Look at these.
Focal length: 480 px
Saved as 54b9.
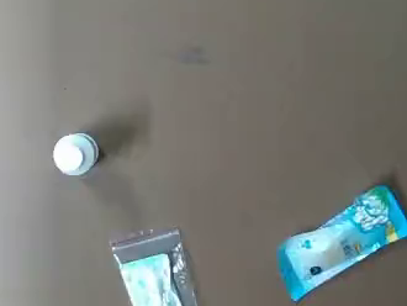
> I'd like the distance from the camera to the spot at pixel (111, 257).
Approx. 59.8 centimeters.
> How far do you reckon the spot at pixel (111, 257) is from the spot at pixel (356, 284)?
Approx. 32.2 centimeters.
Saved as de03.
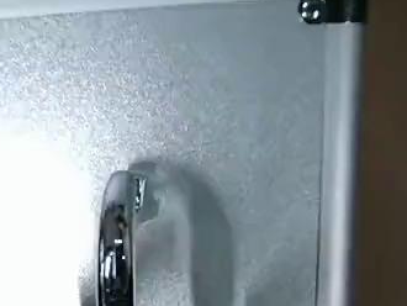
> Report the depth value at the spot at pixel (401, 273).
Approx. 33.1 centimeters.
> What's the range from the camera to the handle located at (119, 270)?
Approx. 13.4 centimeters.
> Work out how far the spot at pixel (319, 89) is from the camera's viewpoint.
Approx. 16.7 centimeters.
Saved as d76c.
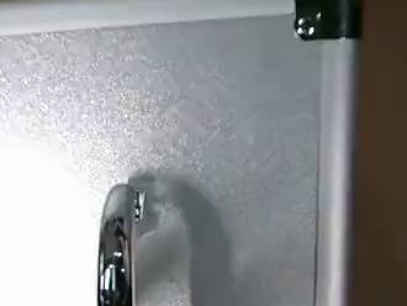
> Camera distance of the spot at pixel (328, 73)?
Approx. 16.8 centimeters.
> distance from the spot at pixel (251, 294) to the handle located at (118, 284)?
Approx. 6.5 centimeters.
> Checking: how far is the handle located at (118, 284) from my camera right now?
Approx. 12.9 centimeters.
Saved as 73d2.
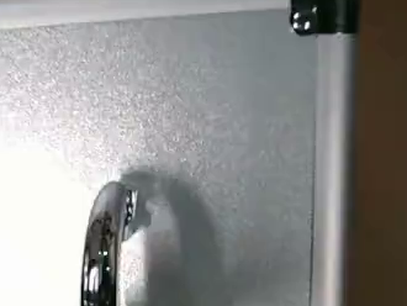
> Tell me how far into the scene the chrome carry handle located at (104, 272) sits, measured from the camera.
Approx. 12.4 centimeters.
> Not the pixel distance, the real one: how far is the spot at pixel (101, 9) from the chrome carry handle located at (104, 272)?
Approx. 8.9 centimeters.
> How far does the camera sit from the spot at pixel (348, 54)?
Approx. 16.5 centimeters.
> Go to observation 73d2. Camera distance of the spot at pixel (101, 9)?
Approx. 16.2 centimeters.
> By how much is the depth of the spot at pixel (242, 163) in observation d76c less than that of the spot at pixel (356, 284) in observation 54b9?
46.8 centimeters.
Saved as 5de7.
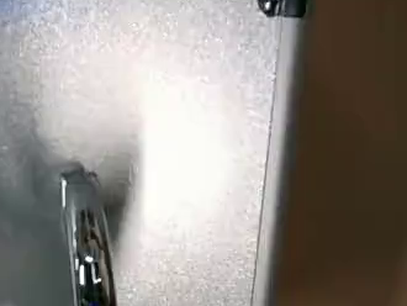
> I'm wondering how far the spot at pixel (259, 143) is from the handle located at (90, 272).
Approx. 6.8 centimeters.
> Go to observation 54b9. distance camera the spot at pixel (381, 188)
Approx. 62.6 centimeters.
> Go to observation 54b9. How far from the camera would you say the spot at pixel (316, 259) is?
Approx. 62.3 centimeters.
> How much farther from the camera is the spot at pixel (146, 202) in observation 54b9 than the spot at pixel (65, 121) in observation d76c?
42.9 centimeters.
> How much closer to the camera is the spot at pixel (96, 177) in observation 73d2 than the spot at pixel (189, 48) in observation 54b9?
42.6 centimeters.
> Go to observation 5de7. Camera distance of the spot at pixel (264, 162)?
Approx. 15.8 centimeters.
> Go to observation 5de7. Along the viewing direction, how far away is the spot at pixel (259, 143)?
Approx. 15.6 centimeters.
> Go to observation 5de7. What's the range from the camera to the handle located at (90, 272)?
Approx. 11.9 centimeters.
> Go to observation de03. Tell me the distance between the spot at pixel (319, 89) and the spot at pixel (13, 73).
Approx. 10.5 centimeters.
